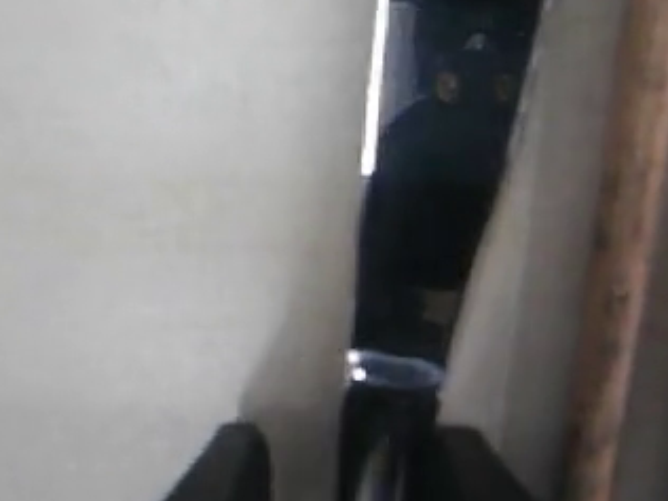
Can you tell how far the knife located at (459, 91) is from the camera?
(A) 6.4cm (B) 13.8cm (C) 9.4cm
C
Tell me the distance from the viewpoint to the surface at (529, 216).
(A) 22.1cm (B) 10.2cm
B
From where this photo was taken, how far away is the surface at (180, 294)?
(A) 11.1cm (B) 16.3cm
A
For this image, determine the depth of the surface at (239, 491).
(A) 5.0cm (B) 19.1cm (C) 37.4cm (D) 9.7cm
D
